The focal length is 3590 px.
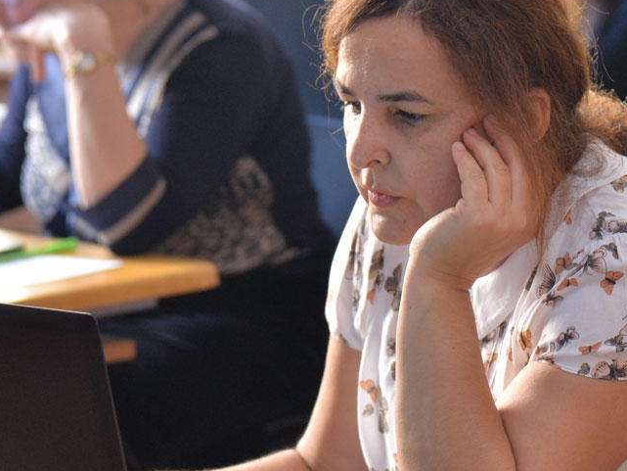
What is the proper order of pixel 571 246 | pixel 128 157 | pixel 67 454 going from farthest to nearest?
pixel 128 157, pixel 571 246, pixel 67 454

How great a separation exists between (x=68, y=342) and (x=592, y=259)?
1.86 ft

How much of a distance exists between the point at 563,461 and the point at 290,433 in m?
2.65

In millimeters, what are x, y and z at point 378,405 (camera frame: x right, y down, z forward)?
(54, 143, 3012)

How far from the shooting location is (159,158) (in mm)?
4879

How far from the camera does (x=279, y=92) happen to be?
16.5 feet

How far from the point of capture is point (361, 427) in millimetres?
3036

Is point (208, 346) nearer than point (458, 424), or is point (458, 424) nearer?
point (458, 424)

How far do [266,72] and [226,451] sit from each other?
0.53m

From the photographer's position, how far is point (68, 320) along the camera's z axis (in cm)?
222

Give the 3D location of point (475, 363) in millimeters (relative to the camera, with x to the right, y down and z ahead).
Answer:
(118, 93, 2617)

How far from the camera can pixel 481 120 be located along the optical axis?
274 centimetres

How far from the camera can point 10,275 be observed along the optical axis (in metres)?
4.51

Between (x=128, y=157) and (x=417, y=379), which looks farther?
(x=128, y=157)

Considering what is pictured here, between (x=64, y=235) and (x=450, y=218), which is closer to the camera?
(x=450, y=218)

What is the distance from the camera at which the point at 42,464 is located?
2.30 metres

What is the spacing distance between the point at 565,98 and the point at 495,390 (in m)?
0.24

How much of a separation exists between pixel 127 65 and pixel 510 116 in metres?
2.31

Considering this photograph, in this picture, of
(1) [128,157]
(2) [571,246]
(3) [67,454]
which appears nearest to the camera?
(3) [67,454]

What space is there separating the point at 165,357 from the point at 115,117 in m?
0.33

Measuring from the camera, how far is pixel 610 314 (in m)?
2.61

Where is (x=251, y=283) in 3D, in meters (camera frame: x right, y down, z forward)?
(-0.09, 0.07, 5.09)

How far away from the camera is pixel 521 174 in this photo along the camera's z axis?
2.70 metres
